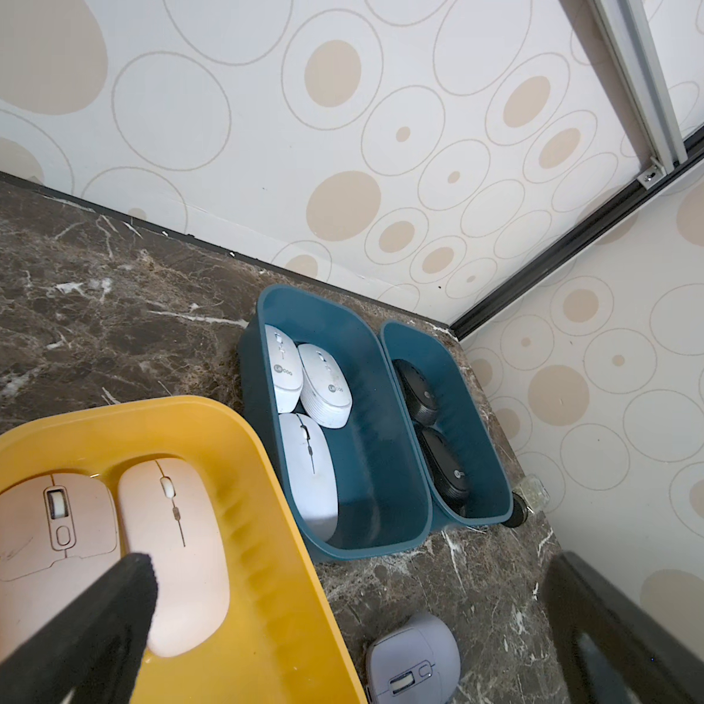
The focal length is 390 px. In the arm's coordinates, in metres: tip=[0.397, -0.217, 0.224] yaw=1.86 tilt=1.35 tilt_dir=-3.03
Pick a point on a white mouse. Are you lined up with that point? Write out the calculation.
White mouse: pixel (170, 521)
Going straight down, the gripper lands at: (94, 697)
Offset right in the image: about 0.003 m
Offset up in the image: about 0.079 m
Image right, in the arm's axes = (cos(yaw), sin(yaw)) = (cos(1.86), sin(1.86)) = (-0.285, 0.958)
Image up, in the arm's axes = (-sin(yaw), cos(yaw)) = (-0.958, -0.285)
Move = offset right * image right + offset up * image up = 0.003 * (-0.285, 0.958) + 0.079 * (-0.958, -0.285) = (-0.077, -0.020) m
Goal = tip + move = (0.397, -0.217) + (-0.077, -0.020) = (0.320, -0.237) m
Length of the move = sqrt((-0.077)^2 + (-0.020)^2) = 0.080 m
Lined up (within 0.02 m)? 0.080 >= 0.02, so no
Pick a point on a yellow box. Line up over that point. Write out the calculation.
Yellow box: pixel (276, 653)
Going straight down, the gripper lands at: (94, 697)
Offset right in the image: about 0.102 m
Offset up in the image: about 0.029 m
Image right, in the arm's axes = (cos(yaw), sin(yaw)) = (cos(1.86), sin(1.86)) = (-0.285, 0.958)
Image up, in the arm's axes = (-sin(yaw), cos(yaw)) = (-0.958, -0.285)
Move = offset right * image right + offset up * image up = 0.102 * (-0.285, 0.958) + 0.029 * (-0.958, -0.285) = (-0.057, 0.089) m
Goal = tip + move = (0.397, -0.217) + (-0.057, 0.089) = (0.340, -0.128) m
Length of the move = sqrt((-0.057)^2 + 0.089^2) = 0.106 m
Lined up before moving (within 0.02 m)? 0.106 >= 0.02, so no
